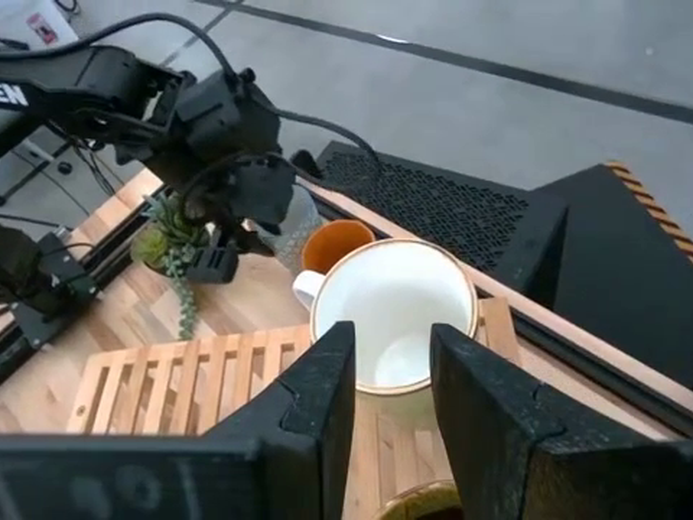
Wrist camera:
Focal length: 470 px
Which sits further from the lens, the point at (637, 276) or the point at (491, 243)? -> the point at (637, 276)
How far is the point at (620, 158) from where the picture was taken? -> approx. 1.55 metres
Determine the distance from the point at (491, 243) to the point at (676, 253). -> approx. 0.71 metres
Please tell me the depth of the point at (165, 283) as seen from the camera. -> approx. 0.72 metres
does the camera sit more than 2 metres from the point at (676, 253)
Answer yes or no. -> no
Depth of the point at (188, 361) from the viewer? -> approx. 0.41 metres
What's the camera's distance to the point at (581, 104)? -> approx. 1.73 metres
